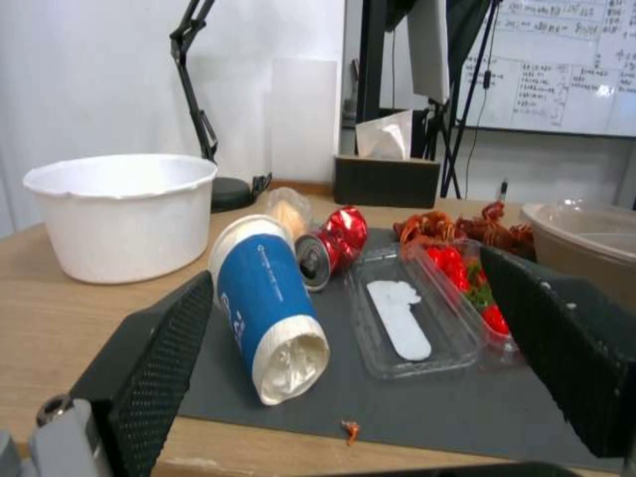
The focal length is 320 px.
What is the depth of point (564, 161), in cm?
261.1
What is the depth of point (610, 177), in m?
2.632
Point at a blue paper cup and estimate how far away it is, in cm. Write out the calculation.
Location: (269, 305)
Edge pixels: (228, 321), (308, 294)
Size in the image = sqrt((308 - 228)^2 + (321 - 294)^2) = 84 px
Real size ≈ 6.7 cm
Depth = focal length * real size / size in the image = 320 * 6.7 / 84 = 25.5 cm
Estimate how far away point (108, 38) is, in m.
0.786
